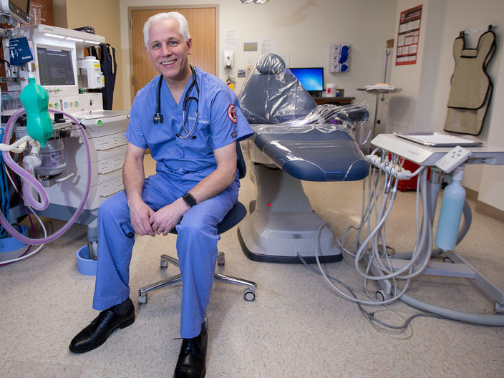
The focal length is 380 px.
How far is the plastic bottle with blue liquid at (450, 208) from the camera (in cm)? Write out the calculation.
Opposite edges: (459, 166), (443, 250)
Real span ~ 31.8 cm
Span in the image = sqrt((459 - 443)**2 + (250 - 166)**2) = 86 px
Depth = focal length * real span / span in the image = 380 * 31.8 / 86 = 140.5 cm
